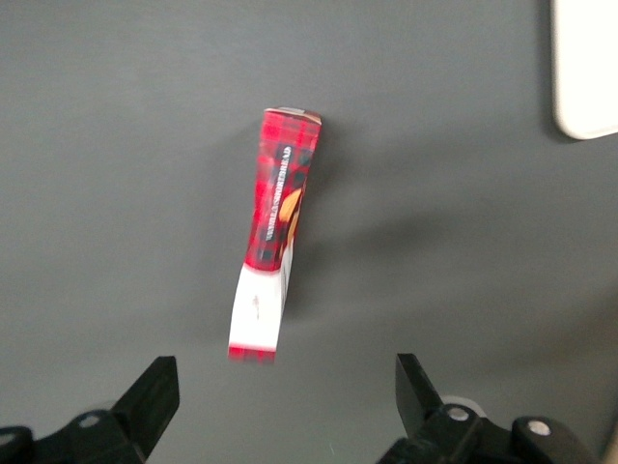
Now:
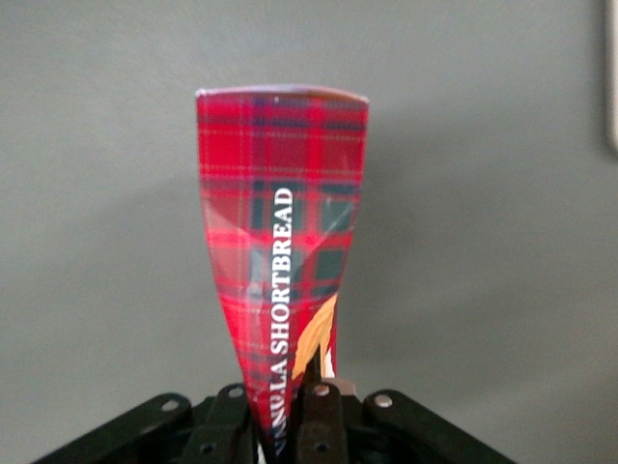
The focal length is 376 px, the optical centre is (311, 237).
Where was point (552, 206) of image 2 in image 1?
[503, 178]
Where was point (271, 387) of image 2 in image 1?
moved
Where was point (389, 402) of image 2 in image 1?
on the gripper
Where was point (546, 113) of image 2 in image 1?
[497, 96]
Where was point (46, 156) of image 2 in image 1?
[85, 111]
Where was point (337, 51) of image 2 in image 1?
[321, 36]
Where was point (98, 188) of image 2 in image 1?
[123, 139]
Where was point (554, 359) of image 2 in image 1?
[505, 316]
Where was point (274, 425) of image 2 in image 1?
moved
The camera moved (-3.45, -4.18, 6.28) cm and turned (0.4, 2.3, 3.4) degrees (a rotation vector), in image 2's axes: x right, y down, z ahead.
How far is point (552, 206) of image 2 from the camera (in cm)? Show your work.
Match in image 1: (503, 178)
Lens distortion: small
Corrected for the turn = (503, 178) rotated by (-0.4, -2.3, -3.4) degrees = (480, 171)
Parallax in x = 480 - 552 = -72 px
Pixels from centre = 480 - 311 = 169 px
Depth = (focal length * move right - pixels from centre * move ahead) / parallax = (376 * (-3.45) - 169 * 6.28) / (-72) = (-1297.2 - 1061.32) / (-72) = -2358.52 / (-72) = 32.8 cm
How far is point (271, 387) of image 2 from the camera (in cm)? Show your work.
Match in image 1: it moved, so can't triangulate
Estimated depth ≈ 10.5 cm
